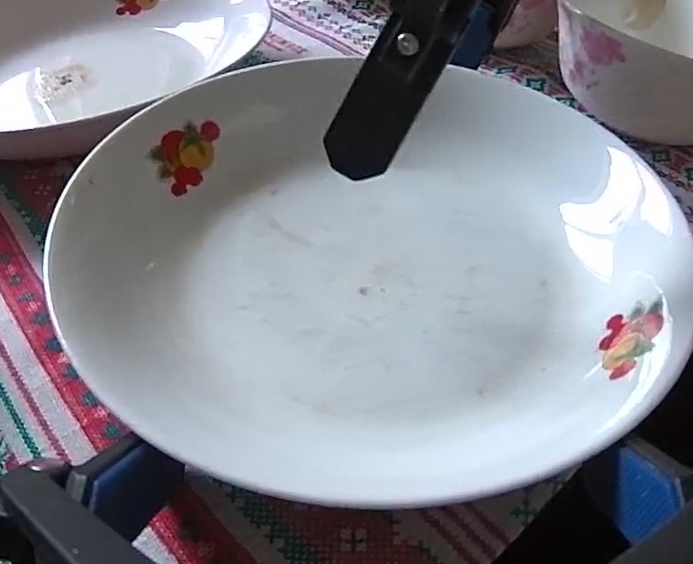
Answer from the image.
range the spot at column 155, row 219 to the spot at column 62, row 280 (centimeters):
4.4
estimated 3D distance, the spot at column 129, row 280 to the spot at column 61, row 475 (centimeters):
8.1
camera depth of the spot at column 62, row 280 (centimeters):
15.0
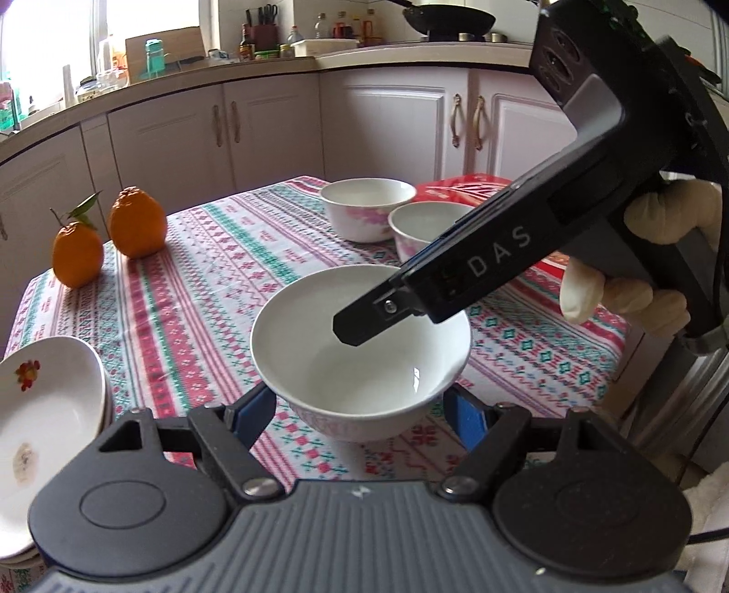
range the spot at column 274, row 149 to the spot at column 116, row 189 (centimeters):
57.3
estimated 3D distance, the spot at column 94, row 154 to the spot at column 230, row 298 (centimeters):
86.5
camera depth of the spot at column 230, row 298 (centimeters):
30.2
